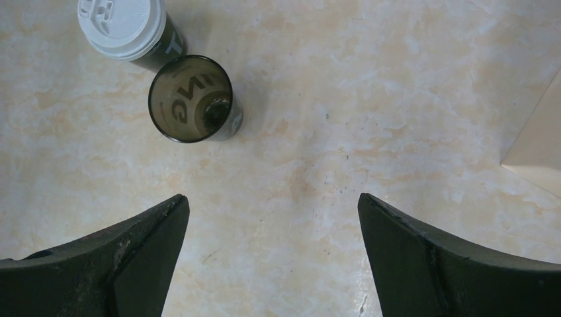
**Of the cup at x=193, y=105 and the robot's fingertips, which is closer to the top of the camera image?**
The cup at x=193, y=105 is nearer the top of the camera image than the robot's fingertips.

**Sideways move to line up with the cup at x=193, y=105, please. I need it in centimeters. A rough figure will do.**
Something like 10 cm left.

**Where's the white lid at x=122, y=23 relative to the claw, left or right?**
Should be left.

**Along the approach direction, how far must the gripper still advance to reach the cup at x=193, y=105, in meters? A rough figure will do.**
Approximately 0.20 m.

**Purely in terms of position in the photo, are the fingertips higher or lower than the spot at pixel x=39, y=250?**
The fingertips are higher in the photo.

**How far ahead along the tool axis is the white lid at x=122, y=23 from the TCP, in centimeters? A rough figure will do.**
21 cm forward.

